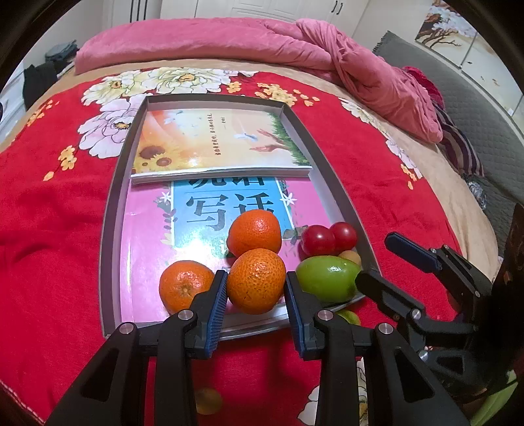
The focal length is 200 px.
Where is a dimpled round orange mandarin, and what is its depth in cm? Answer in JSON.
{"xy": [257, 275], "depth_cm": 10.1}
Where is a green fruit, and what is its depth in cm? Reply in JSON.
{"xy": [328, 277], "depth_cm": 13.2}
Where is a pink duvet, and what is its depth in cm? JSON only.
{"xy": [364, 74], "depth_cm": 42.9}
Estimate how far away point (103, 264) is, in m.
0.108
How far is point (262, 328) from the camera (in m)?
0.120
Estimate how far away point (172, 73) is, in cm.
30.6
